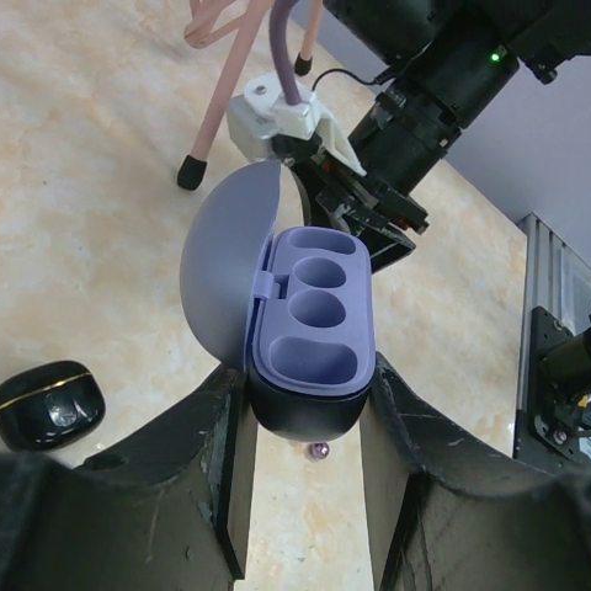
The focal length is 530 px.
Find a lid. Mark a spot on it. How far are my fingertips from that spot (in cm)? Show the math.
Where the fingertips would meet: at (306, 364), depth ≈ 14.9 cm
Lid: at (230, 230), depth ≈ 12.1 cm
Forward = object depth − fingertip depth = 12.1 − 14.9 = -2.8 cm
Right of the fingertips ≈ -1.7 cm
Down from the fingertips ≈ -3.4 cm
Total distance = √(forward² + right² + down²) = √((-2.8)² + (-1.7)² + (-3.4)²) = 4.7 cm
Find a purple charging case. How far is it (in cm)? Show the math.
Location: (273, 292)
Edges: (208, 197), (364, 402)
Span in pixels = √((364 − 208)² + (402 − 197)²) = 258 px
Physical span ≈ 6.0 cm
Distance from the camera = focal length × physical span ÷ span in pixels = 530 × 6.0 ÷ 258 = 12.3 cm
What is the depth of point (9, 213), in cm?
33.8
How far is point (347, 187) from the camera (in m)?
0.323
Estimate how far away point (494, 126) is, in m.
0.759
